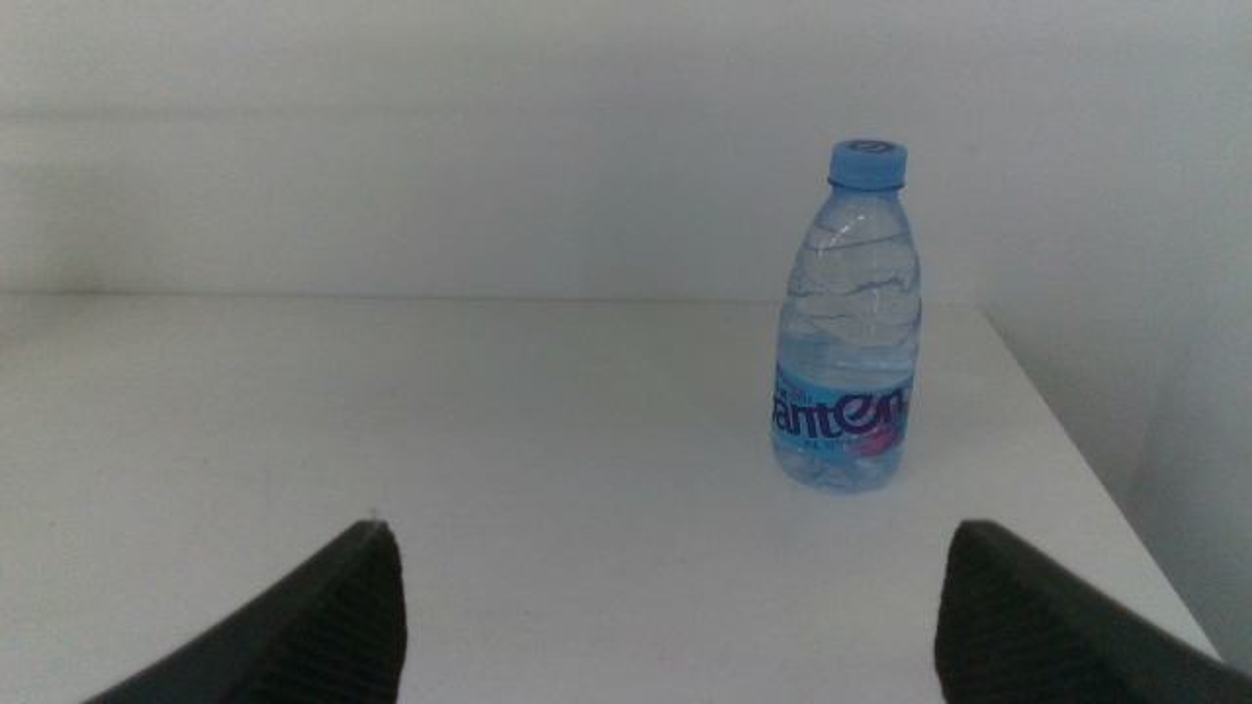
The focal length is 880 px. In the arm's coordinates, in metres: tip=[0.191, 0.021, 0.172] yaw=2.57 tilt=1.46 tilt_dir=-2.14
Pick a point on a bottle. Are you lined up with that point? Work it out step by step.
Bottle: at (849, 319)
Spot straight below the gripper: below the picture
Offset right in the picture ≈ 0.096 m
Offset up in the picture ≈ 0.276 m
Picture right, in the arm's axes = (cos(yaw), sin(yaw)) = (cos(2.57), sin(2.57)) = (-0.841, 0.541)
Picture up, in the arm's axes = (-sin(yaw), cos(yaw)) = (-0.541, -0.841)
Move = offset right × picture right + offset up × picture up = 0.096 × (-0.841, 0.541) + 0.276 × (-0.541, -0.841) = (-0.230, -0.180) m
New position = tip + move = (0.191, 0.021) + (-0.230, -0.180) = (-0.039, -0.159) m
Distance to move = √((-0.230)² + (-0.180)²) = 0.292 m
Lined up (within 0.02 m)? 0.292 ≥ 0.02, so no
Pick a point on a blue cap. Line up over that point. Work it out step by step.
Blue cap: at (867, 159)
Spot straight below the gripper: below the picture
Offset right in the picture ≈ 0.095 m
Offset up in the picture ≈ 0.283 m
Picture right, in the arm's axes = (cos(yaw), sin(yaw)) = (cos(2.57), sin(2.57)) = (-0.841, 0.541)
Picture up, in the arm's axes = (-sin(yaw), cos(yaw)) = (-0.541, -0.841)
Move = offset right × picture right + offset up × picture up = 0.095 × (-0.841, 0.541) + 0.283 × (-0.541, -0.841) = (-0.233, -0.187) m
New position = tip + move = (0.191, 0.021) + (-0.233, -0.187) = (-0.042, -0.166) m
Distance to move = √((-0.233)² + (-0.187)²) = 0.299 m
Lined up before moving (within 0.02 m)? 0.299 ≥ 0.02, so no
